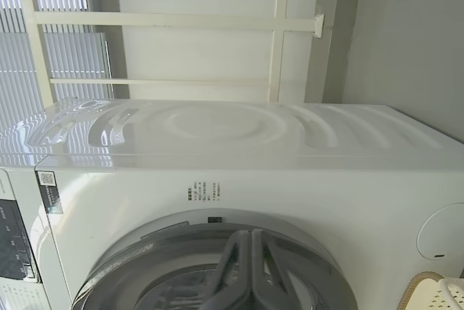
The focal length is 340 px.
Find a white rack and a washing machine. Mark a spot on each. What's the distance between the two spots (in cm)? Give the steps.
White rack: at (278, 25), depth ≈ 108.7 cm
Washing machine: at (113, 188), depth ≈ 43.4 cm
Offset in the image plane ≈ 59.1 cm
Depth offset = 108.7 - 43.4 = 65.3 cm
Distance = √(offset in the image plane² + depth offset²) = √(59.1² + 65.3²) = 88.1 cm
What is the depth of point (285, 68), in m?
1.203
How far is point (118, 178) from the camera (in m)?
0.428
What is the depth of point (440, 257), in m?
0.539
